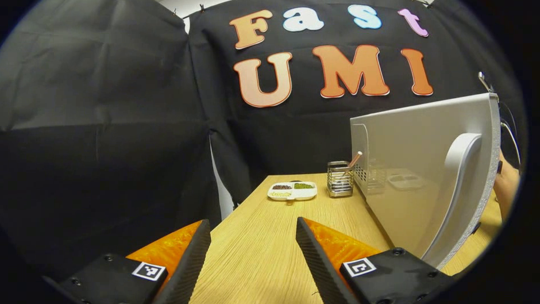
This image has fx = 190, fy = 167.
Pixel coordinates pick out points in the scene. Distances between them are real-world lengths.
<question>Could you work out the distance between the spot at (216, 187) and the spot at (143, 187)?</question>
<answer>Around 50.9 centimetres.</answer>
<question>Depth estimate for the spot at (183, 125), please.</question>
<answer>I'd say 77.9 centimetres.</answer>
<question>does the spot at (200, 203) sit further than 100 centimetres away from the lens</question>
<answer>nope</answer>
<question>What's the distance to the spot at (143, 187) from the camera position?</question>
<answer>I'd say 53.5 centimetres.</answer>
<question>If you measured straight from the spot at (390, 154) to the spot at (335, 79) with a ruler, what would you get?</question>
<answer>Looks like 67.3 centimetres.</answer>
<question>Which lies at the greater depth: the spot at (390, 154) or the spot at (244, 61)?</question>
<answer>Farther: the spot at (244, 61)</answer>
